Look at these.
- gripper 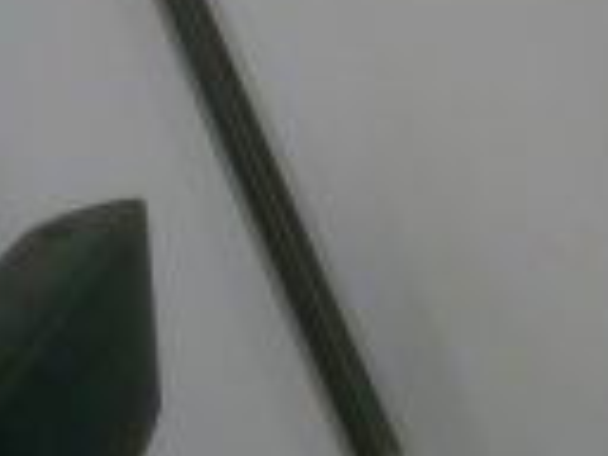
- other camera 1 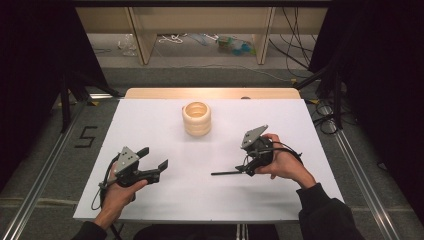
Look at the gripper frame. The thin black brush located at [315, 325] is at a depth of 6.9 inches.
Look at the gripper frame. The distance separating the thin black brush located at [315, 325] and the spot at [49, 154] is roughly 2.2 inches.
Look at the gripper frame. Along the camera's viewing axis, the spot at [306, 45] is 7.5 inches out.
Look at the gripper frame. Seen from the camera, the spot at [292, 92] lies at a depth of 7.4 inches.
